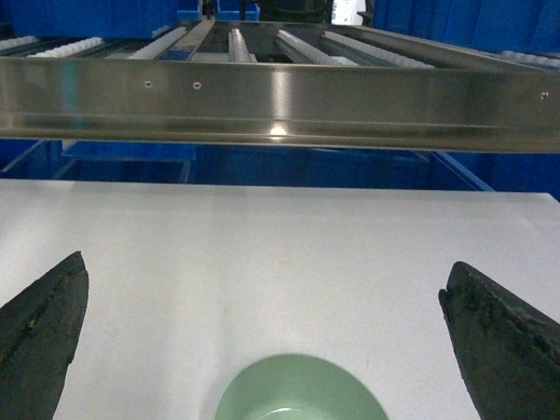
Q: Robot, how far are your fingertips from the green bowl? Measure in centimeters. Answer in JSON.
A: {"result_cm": 28.6}
